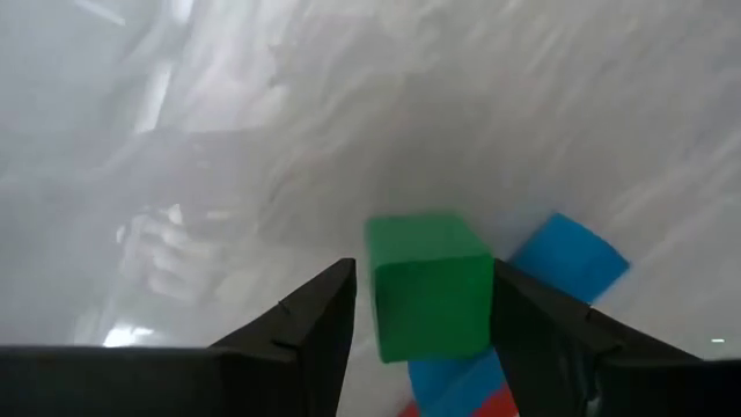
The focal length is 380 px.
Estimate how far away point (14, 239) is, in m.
0.104
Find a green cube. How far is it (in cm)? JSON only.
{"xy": [431, 258], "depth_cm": 8.9}
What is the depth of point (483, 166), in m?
0.113
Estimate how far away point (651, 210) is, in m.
0.127
